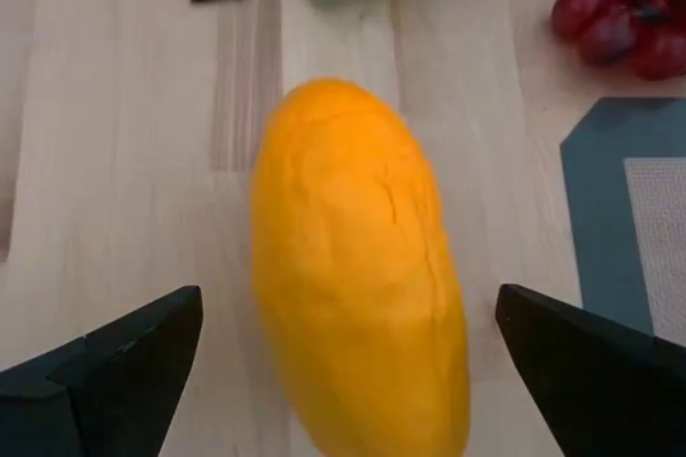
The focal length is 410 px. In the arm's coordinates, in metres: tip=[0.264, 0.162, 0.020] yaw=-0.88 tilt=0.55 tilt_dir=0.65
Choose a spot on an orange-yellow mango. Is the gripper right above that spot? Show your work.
Orange-yellow mango: pixel (361, 272)
Spot straight below the gripper: (349, 300)
Gap right in the image ≈ 0.000 m
Gap up in the image ≈ 0.005 m
Image right, in the arm's axes = (cos(yaw), sin(yaw)) = (cos(-0.88), sin(-0.88)) = (0.637, -0.771)
Image up, in the arm's axes = (-sin(yaw), cos(yaw)) = (0.771, 0.637)
Move = gap right * image right + gap up * image up = 0.000 * (0.637, -0.771) + 0.005 * (0.771, 0.637) = (0.004, 0.003) m
New position = tip + move = (0.264, 0.162) + (0.004, 0.003) = (0.268, 0.165) m
Distance to move = sqrt(0.004^2 + 0.003^2) = 0.005 m
Lined up (within 0.02 m)? 0.005 < 0.02, so yes
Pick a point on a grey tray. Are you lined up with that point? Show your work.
Grey tray: pixel (593, 191)
Spot straight below the gripper: (349, 300)
Gap right in the image ≈ 0.098 m
Gap up in the image ≈ 0.041 m
Image right, in the arm's axes = (cos(yaw), sin(yaw)) = (cos(-0.88), sin(-0.88)) = (0.637, -0.771)
Image up, in the arm's axes = (-sin(yaw), cos(yaw)) = (0.771, 0.637)
Move = gap right * image right + gap up * image up = 0.098 * (0.637, -0.771) + 0.041 * (0.771, 0.637) = (0.094, -0.049) m
New position = tip + move = (0.264, 0.162) + (0.094, -0.049) = (0.358, 0.113) m
Distance to move = sqrt(0.094^2 + (-0.049)^2) = 0.106 m
Lined up (within 0.02 m)? 0.106 >= 0.02, so no
